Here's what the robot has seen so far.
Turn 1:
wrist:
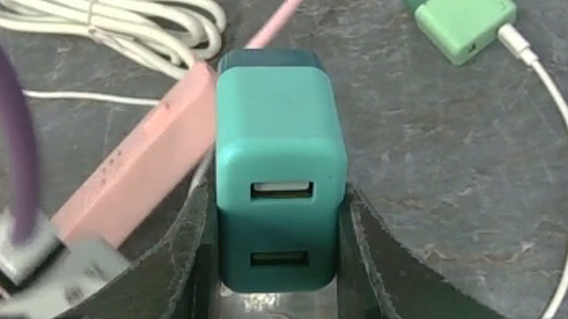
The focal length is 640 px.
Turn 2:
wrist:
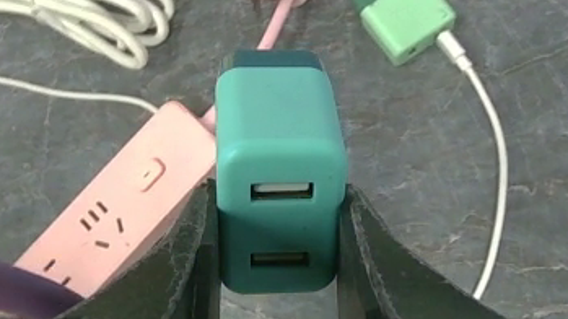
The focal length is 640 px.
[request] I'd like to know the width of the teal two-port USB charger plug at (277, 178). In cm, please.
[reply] 2.6
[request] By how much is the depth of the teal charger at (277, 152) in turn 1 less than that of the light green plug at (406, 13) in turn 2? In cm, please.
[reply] 21.4
